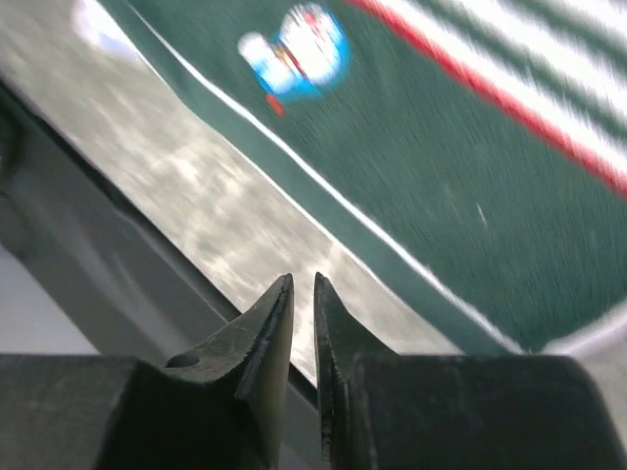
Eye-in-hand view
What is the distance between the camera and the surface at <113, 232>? About 11.3 in from the camera.
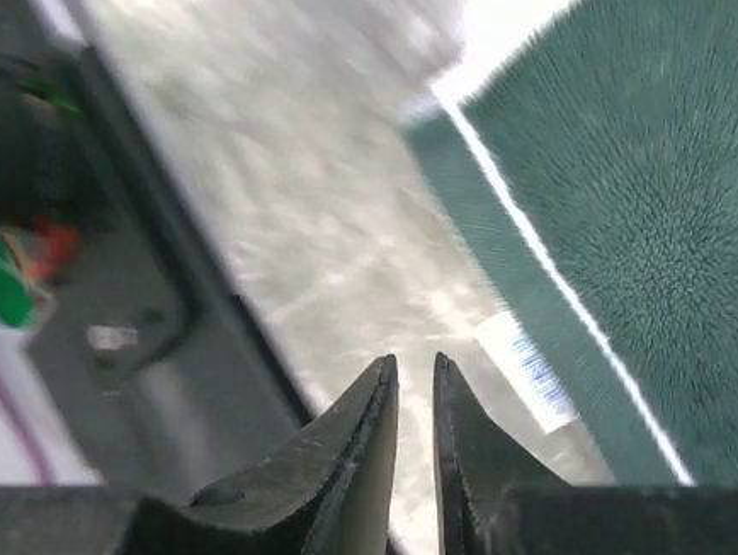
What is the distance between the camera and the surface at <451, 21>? About 7.1 in from the camera.
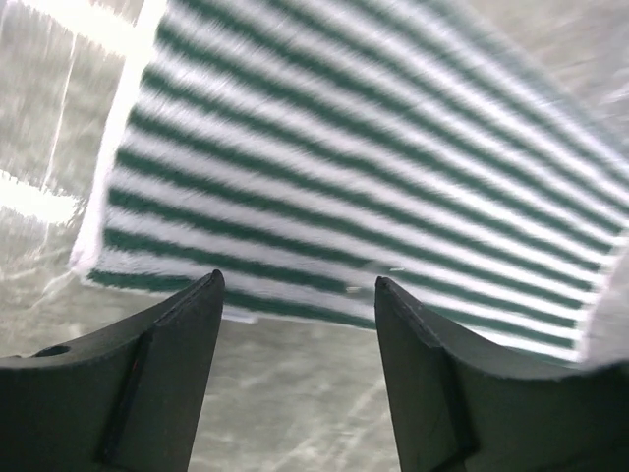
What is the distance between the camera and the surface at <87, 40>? About 6.1 in from the camera.
